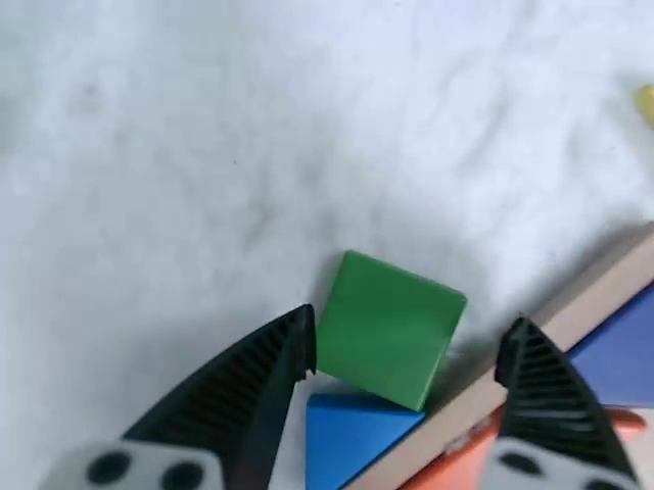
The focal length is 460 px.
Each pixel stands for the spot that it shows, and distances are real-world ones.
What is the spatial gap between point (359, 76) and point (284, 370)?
0.287ft

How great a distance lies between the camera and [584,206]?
0.429 feet

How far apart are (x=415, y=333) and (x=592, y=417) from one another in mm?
52

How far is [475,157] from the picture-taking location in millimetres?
135

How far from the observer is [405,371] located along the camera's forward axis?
13.4 cm

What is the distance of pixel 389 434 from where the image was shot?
0.136 metres

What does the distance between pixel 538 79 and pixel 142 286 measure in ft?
0.456

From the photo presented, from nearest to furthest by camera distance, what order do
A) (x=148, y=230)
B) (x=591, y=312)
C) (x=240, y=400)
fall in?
1. (x=240, y=400)
2. (x=591, y=312)
3. (x=148, y=230)

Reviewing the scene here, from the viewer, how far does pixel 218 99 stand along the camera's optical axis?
0.483 ft

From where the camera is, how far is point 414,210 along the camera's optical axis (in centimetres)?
14.0

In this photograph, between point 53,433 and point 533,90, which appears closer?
point 533,90

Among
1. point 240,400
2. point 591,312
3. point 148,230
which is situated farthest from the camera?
point 148,230

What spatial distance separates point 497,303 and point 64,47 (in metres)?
0.161

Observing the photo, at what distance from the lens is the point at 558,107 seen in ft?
0.424

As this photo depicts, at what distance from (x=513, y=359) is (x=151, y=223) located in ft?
0.384

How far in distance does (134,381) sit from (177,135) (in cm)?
8.7

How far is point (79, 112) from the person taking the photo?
0.512 ft

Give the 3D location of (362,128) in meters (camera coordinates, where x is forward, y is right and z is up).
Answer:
(0.140, 0.012, 0.033)

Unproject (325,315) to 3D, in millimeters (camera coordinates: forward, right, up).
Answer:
(136, 1, -23)

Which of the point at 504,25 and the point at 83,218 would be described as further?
the point at 83,218

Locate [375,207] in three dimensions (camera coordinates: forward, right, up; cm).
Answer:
(14.2, 1.7, 0.9)

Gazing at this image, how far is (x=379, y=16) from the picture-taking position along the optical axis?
13.6 cm

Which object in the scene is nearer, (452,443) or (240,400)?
(240,400)
